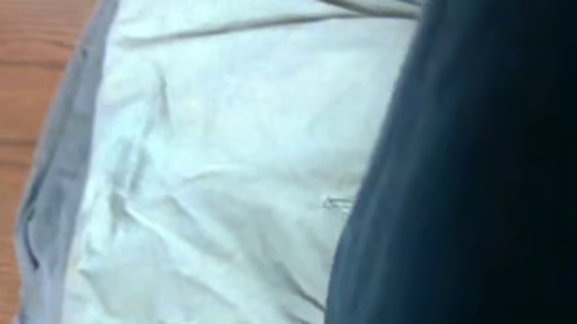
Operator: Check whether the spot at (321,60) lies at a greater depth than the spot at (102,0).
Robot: nope
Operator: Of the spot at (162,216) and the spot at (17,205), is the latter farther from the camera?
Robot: yep
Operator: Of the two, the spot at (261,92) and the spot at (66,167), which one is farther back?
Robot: the spot at (66,167)
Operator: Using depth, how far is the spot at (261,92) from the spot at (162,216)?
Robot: about 87 mm
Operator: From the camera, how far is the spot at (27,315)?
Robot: about 394 mm
